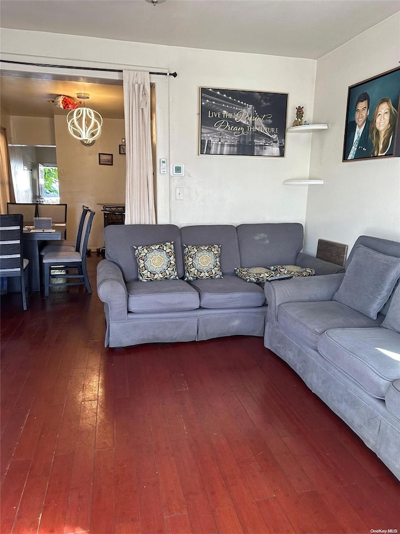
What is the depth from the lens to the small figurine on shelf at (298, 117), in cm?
370.1
